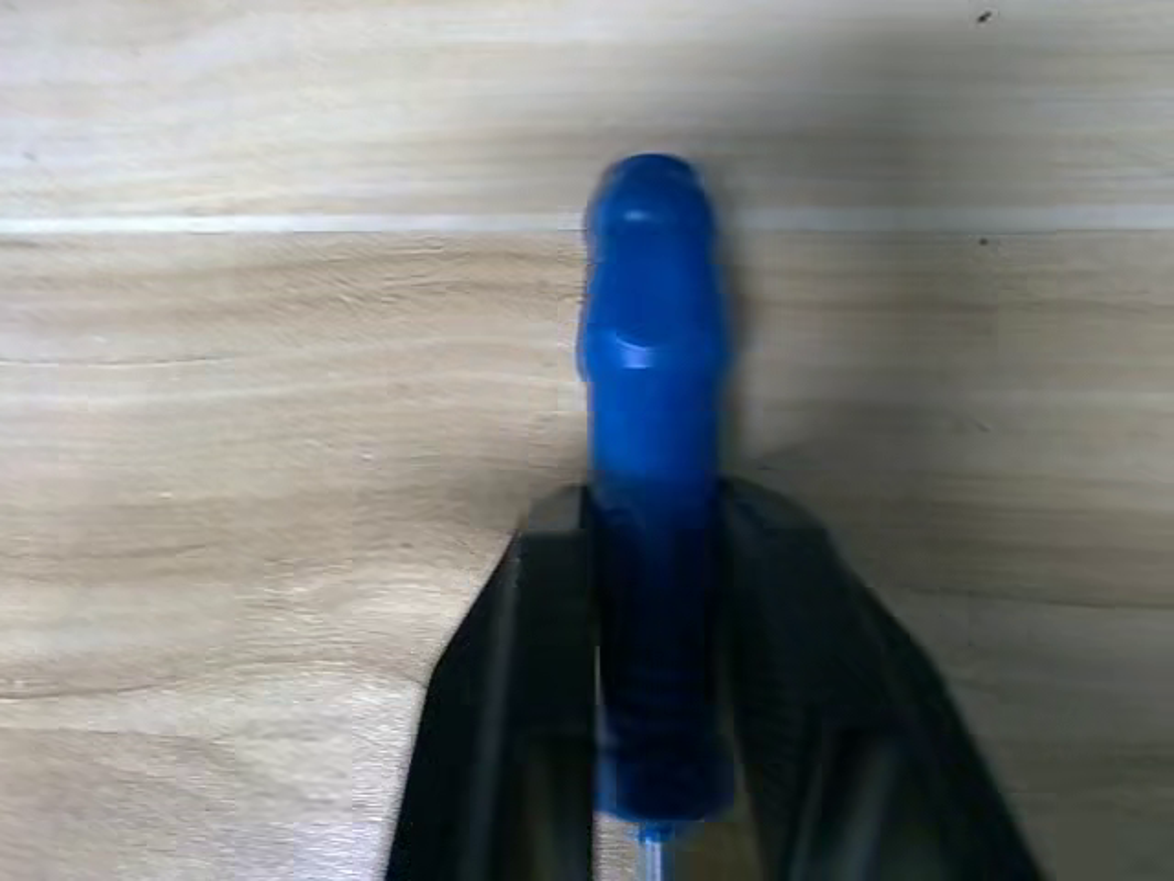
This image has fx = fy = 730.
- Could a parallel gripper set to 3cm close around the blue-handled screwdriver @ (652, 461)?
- Yes.
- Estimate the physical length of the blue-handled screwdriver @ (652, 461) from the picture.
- 8cm.
